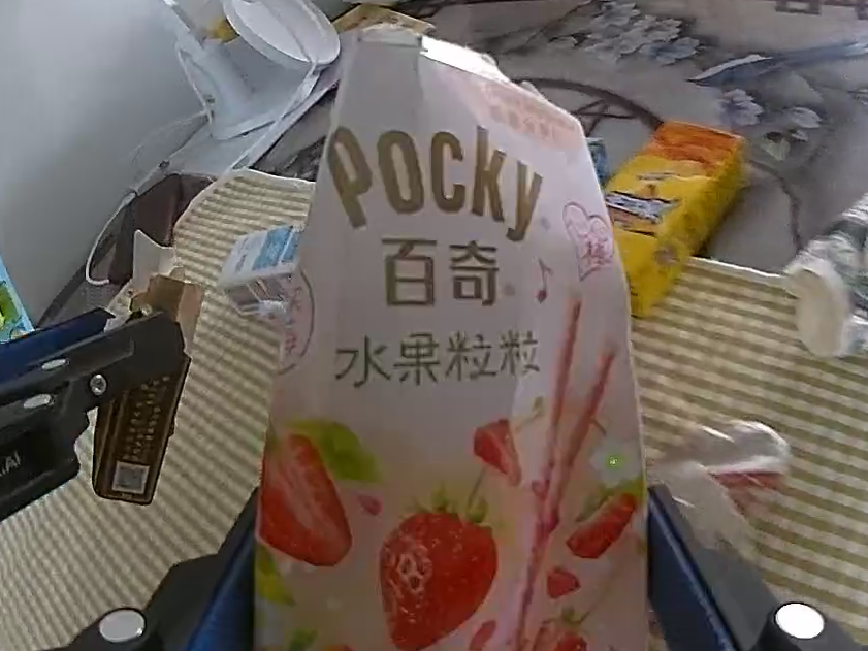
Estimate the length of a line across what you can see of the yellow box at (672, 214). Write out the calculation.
Real span ≈ 6.7 cm
Opposite edges: (616, 172), (706, 240)
Span in the image = √((706 − 616)² + (240 − 172)²) = 113 px
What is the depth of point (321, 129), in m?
0.626
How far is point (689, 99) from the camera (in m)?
0.456
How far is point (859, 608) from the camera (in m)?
0.207
